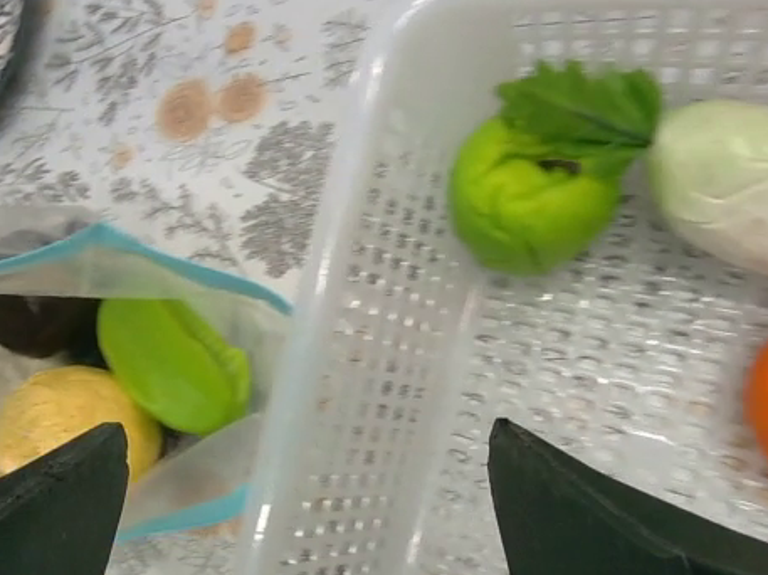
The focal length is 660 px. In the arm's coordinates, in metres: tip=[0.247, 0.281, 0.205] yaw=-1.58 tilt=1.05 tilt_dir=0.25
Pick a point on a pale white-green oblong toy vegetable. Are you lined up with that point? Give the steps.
Pale white-green oblong toy vegetable: pixel (758, 187)
Spot straight below the gripper: (472, 439)
Offset right in the image: about 0.110 m
Offset up in the image: about 0.083 m
Image right, in the arm's axes = (cos(yaw), sin(yaw)) = (cos(-1.58), sin(-1.58)) = (-0.009, -1.000)
Image up, in the arm's axes = (-sin(yaw), cos(yaw)) = (1.000, -0.009)
Move = offset right * image right + offset up * image up = 0.110 * (-0.009, -1.000) + 0.083 * (1.000, -0.009) = (0.082, -0.111) m
Goal = tip + move = (0.247, 0.281) + (0.082, -0.111) = (0.329, 0.170) m
Length of the move = sqrt(0.082^2 + (-0.111)^2) = 0.138 m
Lined up (within 0.02 m)? 0.138 >= 0.02, so no
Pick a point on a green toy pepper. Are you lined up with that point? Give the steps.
Green toy pepper: pixel (170, 362)
Spot straight below the gripper: (472, 439)
Offset right in the image: about -0.128 m
Offset up in the image: about 0.036 m
Image right, in the arm's axes = (cos(yaw), sin(yaw)) = (cos(-1.58), sin(-1.58)) = (-0.009, -1.000)
Image up, in the arm's axes = (-sin(yaw), cos(yaw)) = (1.000, -0.009)
Move = offset right * image right + offset up * image up = -0.128 * (-0.009, -1.000) + 0.036 * (1.000, -0.009) = (0.037, 0.128) m
Goal = tip + move = (0.247, 0.281) + (0.037, 0.128) = (0.284, 0.409) m
Length of the move = sqrt(0.037^2 + 0.128^2) = 0.133 m
Lined up (within 0.02 m)? 0.133 >= 0.02, so no
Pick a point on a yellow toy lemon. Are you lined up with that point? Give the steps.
Yellow toy lemon: pixel (57, 424)
Spot straight below the gripper: (472, 439)
Offset right in the image: about -0.153 m
Offset up in the image: about 0.006 m
Image right, in the arm's axes = (cos(yaw), sin(yaw)) = (cos(-1.58), sin(-1.58)) = (-0.009, -1.000)
Image up, in the arm's axes = (-sin(yaw), cos(yaw)) = (1.000, -0.009)
Move = offset right * image right + offset up * image up = -0.153 * (-0.009, -1.000) + 0.006 * (1.000, -0.009) = (0.007, 0.153) m
Goal = tip + move = (0.247, 0.281) + (0.007, 0.153) = (0.254, 0.434) m
Length of the move = sqrt(0.007^2 + 0.153^2) = 0.153 m
Lined up (within 0.02 m)? 0.153 >= 0.02, so no
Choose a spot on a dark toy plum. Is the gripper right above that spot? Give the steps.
Dark toy plum: pixel (27, 316)
Spot straight below the gripper: (472, 439)
Offset right in the image: about -0.194 m
Offset up in the image: about 0.058 m
Image right, in the arm's axes = (cos(yaw), sin(yaw)) = (cos(-1.58), sin(-1.58)) = (-0.009, -1.000)
Image up, in the arm's axes = (-sin(yaw), cos(yaw)) = (1.000, -0.009)
Move = offset right * image right + offset up * image up = -0.194 * (-0.009, -1.000) + 0.058 * (1.000, -0.009) = (0.060, 0.193) m
Goal = tip + move = (0.247, 0.281) + (0.060, 0.193) = (0.307, 0.474) m
Length of the move = sqrt(0.060^2 + 0.193^2) = 0.202 m
Lined up (within 0.02 m)? 0.202 >= 0.02, so no
